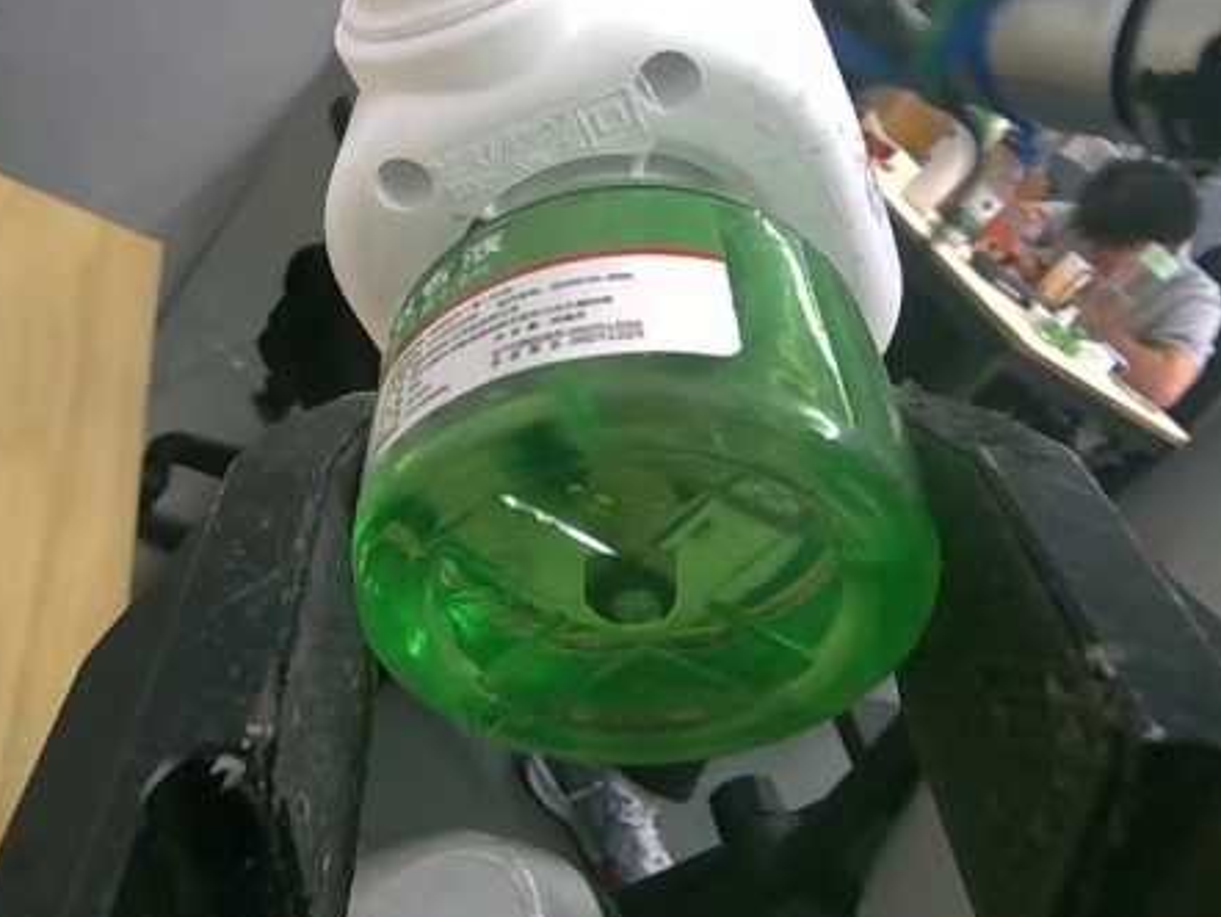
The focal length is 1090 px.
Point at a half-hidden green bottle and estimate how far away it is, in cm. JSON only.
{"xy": [647, 545], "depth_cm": 7.5}
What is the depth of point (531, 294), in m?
0.078
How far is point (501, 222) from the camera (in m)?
0.084
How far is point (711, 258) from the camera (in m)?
0.079
